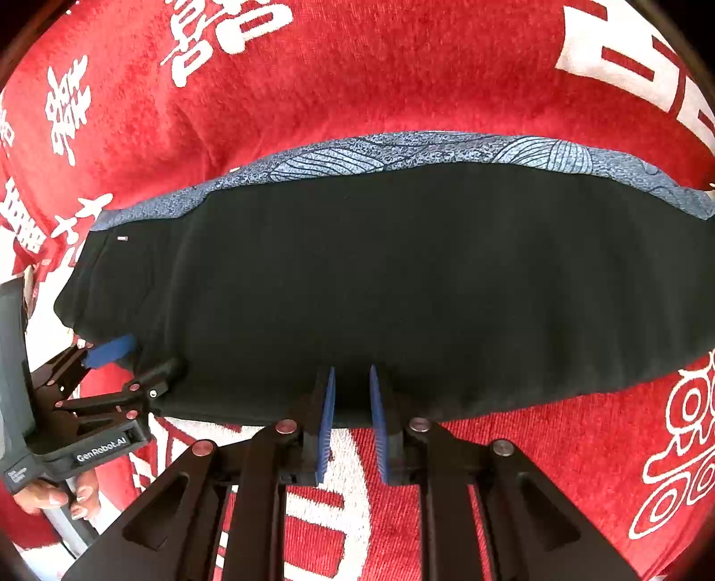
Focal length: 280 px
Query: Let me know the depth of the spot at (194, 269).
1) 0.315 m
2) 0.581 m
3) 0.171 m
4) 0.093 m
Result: 3
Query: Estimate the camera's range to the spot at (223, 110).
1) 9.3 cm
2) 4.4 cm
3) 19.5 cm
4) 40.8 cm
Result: 3
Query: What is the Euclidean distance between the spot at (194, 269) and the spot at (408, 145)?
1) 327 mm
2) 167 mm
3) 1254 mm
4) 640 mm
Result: 2
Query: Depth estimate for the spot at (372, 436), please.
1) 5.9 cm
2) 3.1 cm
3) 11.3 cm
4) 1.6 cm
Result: 3
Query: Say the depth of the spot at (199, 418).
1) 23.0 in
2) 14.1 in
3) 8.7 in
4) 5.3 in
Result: 4
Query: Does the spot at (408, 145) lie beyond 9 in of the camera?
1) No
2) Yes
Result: 1
